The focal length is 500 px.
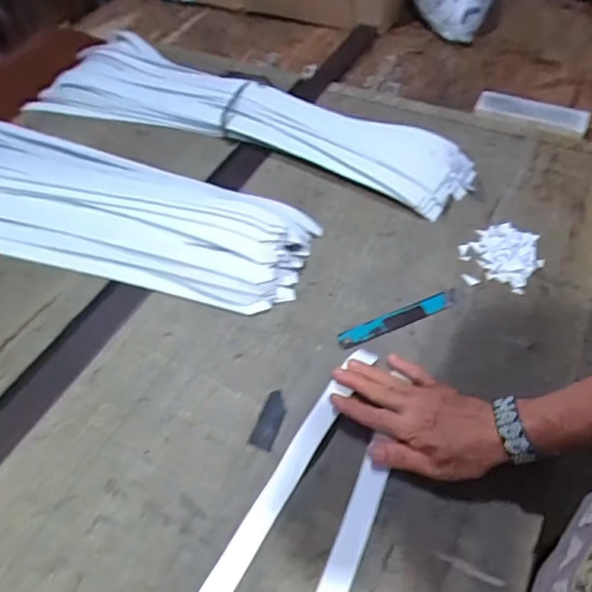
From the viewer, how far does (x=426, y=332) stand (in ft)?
1.98

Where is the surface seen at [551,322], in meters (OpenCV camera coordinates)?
(0.305, 0.031, 0.600)

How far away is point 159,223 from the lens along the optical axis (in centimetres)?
66.0

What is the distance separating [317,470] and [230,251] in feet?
0.92

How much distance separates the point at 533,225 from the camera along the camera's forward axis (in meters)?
0.72

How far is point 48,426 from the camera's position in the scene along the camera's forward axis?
1.837 feet

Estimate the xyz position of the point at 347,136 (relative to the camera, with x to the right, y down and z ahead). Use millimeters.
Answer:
(80, -245, 770)

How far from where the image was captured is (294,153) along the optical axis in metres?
0.80

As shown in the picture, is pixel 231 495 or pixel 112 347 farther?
pixel 112 347

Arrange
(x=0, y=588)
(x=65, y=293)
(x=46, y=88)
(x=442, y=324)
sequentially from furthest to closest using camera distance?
(x=46, y=88), (x=65, y=293), (x=442, y=324), (x=0, y=588)

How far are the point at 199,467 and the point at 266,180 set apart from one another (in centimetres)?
44.1

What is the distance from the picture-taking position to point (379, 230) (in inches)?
27.84

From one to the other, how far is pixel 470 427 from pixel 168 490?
304 mm

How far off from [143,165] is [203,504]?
0.54m

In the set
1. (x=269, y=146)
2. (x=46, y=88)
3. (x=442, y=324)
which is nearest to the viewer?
(x=442, y=324)

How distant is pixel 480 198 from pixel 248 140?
0.38 m

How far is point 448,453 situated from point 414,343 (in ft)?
0.51

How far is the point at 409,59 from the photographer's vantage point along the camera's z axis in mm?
989

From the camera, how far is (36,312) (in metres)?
0.65

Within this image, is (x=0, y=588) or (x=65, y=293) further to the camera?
(x=65, y=293)

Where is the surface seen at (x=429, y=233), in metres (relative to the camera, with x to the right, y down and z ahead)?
(0.186, -0.087, 0.700)

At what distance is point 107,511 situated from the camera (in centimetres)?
49.4

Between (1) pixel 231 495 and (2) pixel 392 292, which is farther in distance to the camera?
(2) pixel 392 292
